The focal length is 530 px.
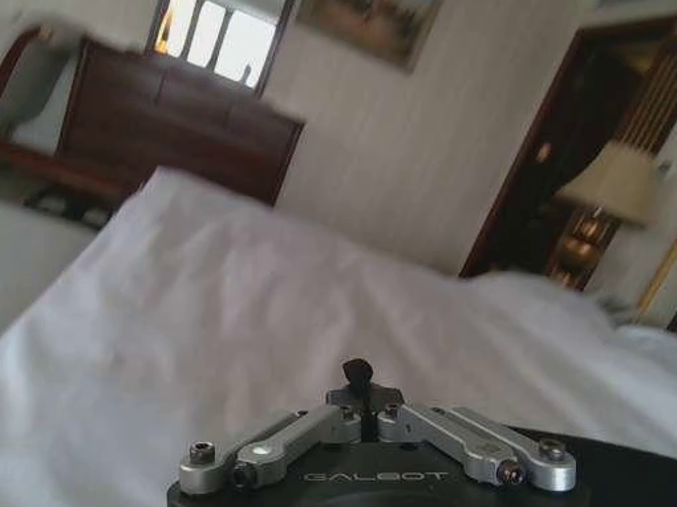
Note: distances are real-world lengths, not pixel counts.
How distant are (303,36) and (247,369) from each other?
117.63 inches

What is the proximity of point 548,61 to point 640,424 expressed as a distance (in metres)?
3.231

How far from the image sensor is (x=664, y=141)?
2.597 metres

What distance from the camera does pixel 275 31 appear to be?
122.55 inches

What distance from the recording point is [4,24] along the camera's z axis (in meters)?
2.412

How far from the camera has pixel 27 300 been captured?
0.876 m

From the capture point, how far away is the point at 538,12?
11.398 feet

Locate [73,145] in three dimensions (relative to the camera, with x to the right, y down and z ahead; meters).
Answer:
(-1.353, -0.552, 2.671)

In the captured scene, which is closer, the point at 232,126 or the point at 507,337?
the point at 507,337

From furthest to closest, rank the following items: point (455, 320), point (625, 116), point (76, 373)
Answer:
point (625, 116) → point (455, 320) → point (76, 373)

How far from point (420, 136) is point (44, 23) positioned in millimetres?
2230

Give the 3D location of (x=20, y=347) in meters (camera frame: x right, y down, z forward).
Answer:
(-0.325, 0.096, 0.524)

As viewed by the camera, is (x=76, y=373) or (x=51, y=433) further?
(x=76, y=373)

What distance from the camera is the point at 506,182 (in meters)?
3.713

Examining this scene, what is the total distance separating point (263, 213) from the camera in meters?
1.368

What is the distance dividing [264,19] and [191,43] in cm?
44.5

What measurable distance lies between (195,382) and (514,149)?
3.597 m

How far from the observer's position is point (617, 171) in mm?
2372

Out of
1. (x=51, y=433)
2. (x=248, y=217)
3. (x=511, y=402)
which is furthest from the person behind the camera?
(x=248, y=217)

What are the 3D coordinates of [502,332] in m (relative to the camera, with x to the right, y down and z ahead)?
(0.373, 0.180, 1.189)

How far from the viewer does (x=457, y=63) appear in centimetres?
346.0

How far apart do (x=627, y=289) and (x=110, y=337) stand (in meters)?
2.539
